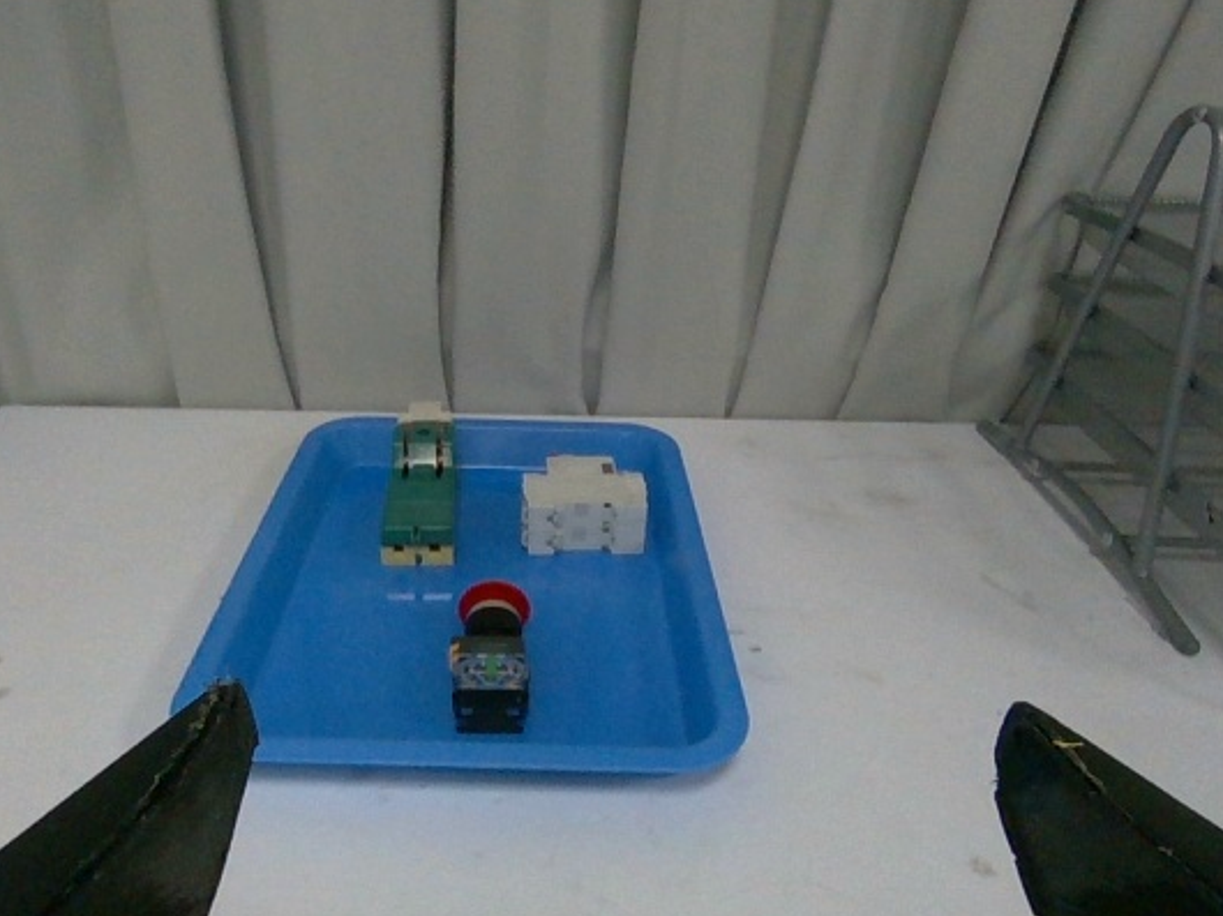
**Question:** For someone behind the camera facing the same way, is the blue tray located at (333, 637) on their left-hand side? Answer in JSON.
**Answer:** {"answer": "yes"}

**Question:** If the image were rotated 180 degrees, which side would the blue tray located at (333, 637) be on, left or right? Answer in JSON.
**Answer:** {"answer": "right"}

